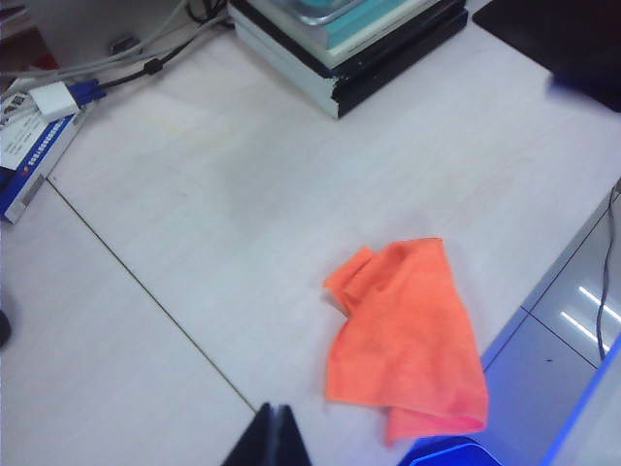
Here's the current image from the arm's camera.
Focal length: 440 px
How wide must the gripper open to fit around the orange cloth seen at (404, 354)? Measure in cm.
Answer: Approximately 14.4 cm.
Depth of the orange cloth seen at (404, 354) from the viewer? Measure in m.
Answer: Estimated at 0.444 m.
